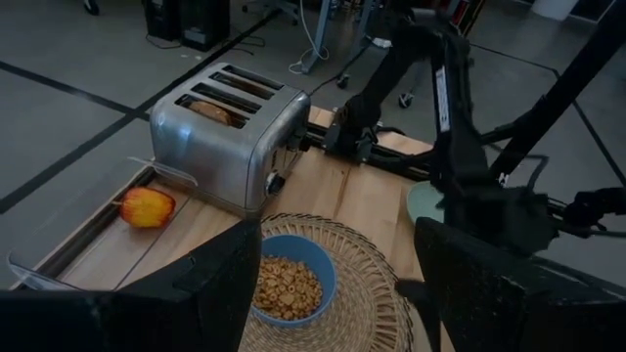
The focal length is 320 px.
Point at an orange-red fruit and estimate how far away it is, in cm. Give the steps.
Pixel: (147, 208)
Opposite edges: (140, 227), (153, 189)
Size in the image = √((153 − 140)² + (227 − 189)²) = 40 px
Real size ≈ 6.9 cm
Distance = focal length × real size / size in the image = 320 × 6.9 / 40 = 55.2 cm
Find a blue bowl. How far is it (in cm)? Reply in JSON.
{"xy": [291, 247], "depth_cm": 55.3}
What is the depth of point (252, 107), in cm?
61.0
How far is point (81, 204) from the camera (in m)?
0.522
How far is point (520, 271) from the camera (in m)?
0.068
